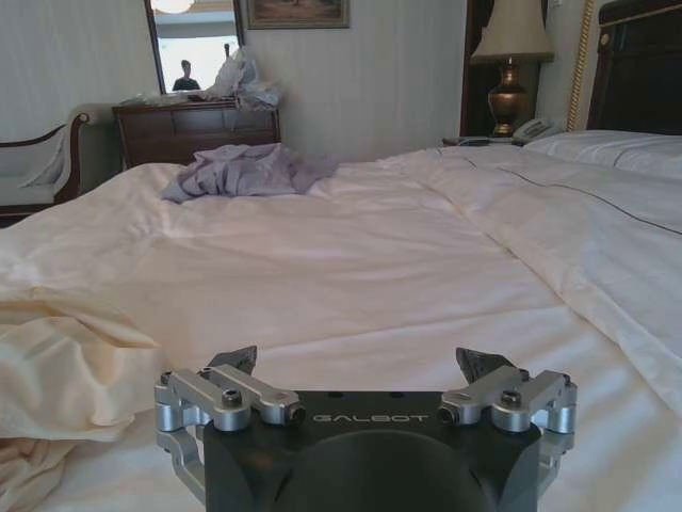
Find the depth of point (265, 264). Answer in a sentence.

In this image, the depth of point (265, 264) is roughly 694 mm.

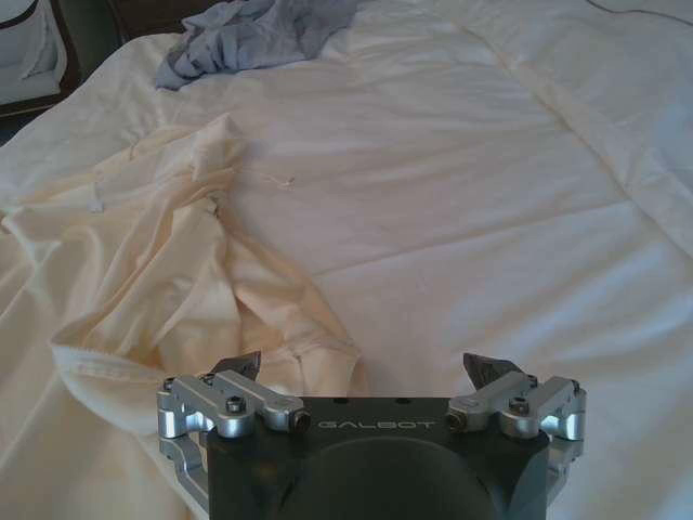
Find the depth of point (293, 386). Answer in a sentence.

In this image, the depth of point (293, 386) is roughly 299 mm.

